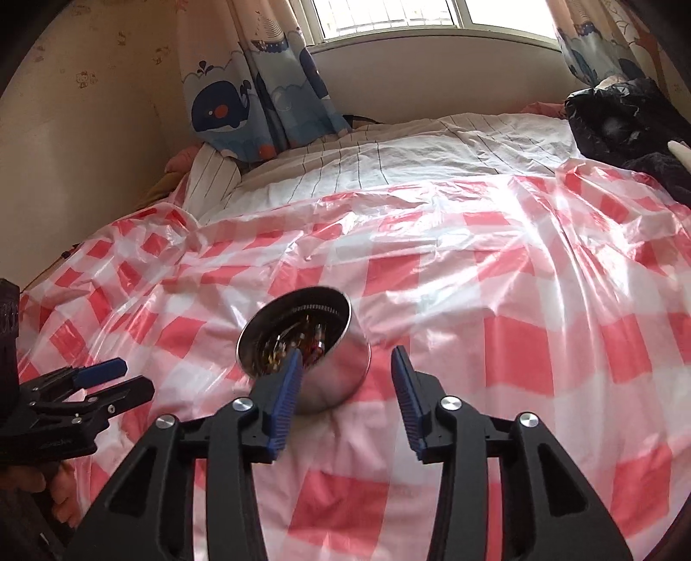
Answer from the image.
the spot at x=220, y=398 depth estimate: 201 mm
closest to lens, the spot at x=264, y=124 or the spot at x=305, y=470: the spot at x=305, y=470
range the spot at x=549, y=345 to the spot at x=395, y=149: 615 mm
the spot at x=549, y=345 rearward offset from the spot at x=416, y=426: 68 mm
